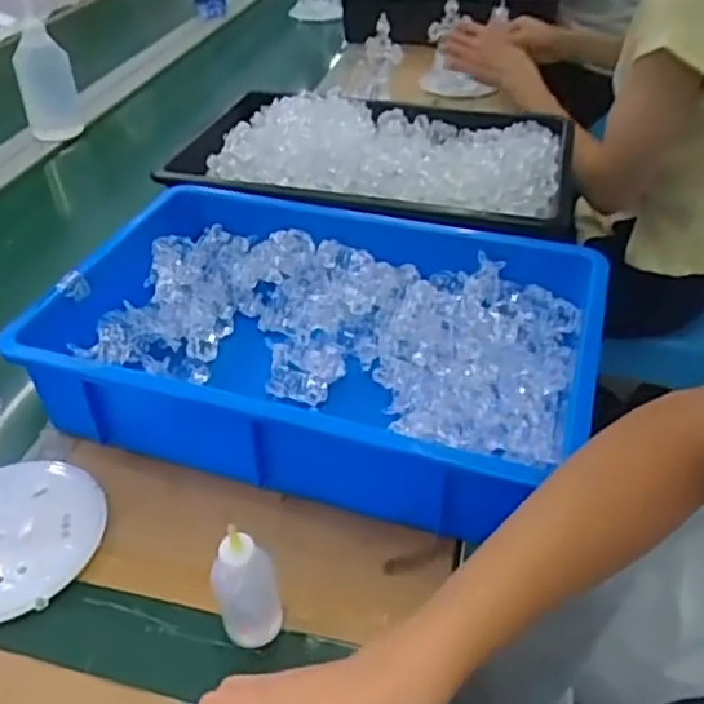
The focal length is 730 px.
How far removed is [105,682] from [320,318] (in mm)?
320

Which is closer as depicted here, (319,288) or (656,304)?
(319,288)

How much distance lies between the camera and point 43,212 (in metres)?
1.150

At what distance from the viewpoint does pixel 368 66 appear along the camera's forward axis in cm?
106.7

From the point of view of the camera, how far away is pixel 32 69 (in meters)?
1.028

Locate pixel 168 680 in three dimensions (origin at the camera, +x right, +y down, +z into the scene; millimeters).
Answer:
(-105, 188, 424)

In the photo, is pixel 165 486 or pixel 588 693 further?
pixel 588 693

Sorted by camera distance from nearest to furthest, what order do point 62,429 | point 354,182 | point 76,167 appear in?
point 62,429 < point 354,182 < point 76,167

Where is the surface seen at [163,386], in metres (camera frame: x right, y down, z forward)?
(-0.125, 0.023, 0.487)

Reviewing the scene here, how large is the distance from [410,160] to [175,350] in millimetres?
301

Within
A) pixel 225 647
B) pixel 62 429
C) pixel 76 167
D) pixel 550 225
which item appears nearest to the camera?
pixel 225 647

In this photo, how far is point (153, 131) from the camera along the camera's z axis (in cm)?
168.4

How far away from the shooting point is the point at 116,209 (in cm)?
124.9

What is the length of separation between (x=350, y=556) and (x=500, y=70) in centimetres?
82.3

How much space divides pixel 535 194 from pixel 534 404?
255 millimetres

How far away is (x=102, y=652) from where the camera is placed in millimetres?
437

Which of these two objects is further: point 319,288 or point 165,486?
point 319,288

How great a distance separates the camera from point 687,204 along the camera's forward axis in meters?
0.962

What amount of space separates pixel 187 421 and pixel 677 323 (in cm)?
96.6

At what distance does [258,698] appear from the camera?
12.41 inches

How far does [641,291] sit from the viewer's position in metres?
1.148

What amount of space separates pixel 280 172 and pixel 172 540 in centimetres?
38.7

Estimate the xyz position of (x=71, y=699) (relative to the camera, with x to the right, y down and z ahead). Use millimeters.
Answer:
(-157, 194, 414)
